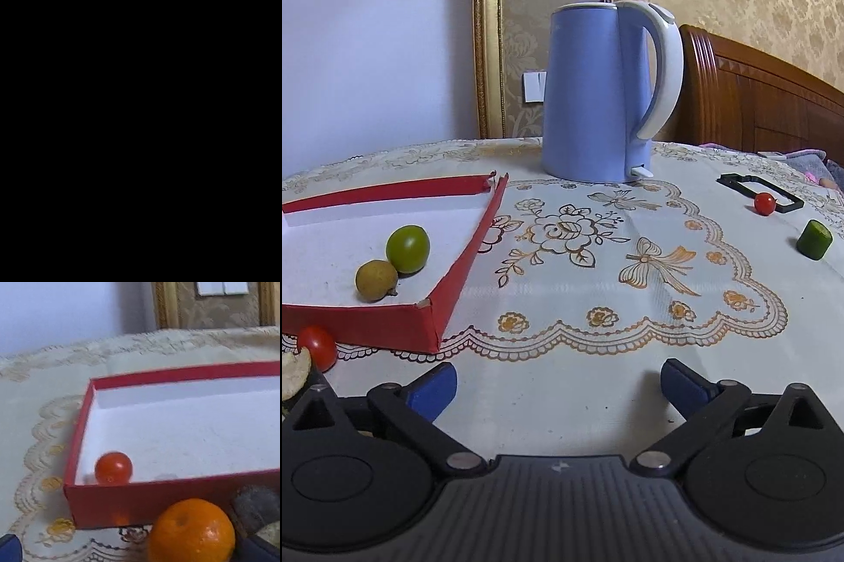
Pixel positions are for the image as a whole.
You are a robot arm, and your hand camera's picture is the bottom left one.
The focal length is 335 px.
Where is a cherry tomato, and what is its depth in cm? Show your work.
Pixel: (114, 468)
Edges: (95, 468), (132, 468)
Size in the image = 132 − 95 = 37 px
Real size ≈ 2.5 cm
Depth = focal length × real size ÷ size in the image = 335 × 2.5 ÷ 37 = 22.6 cm
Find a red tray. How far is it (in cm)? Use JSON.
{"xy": [231, 489], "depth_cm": 18.1}
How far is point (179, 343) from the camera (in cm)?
56.9
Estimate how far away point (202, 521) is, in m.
0.151
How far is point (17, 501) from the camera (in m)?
0.235
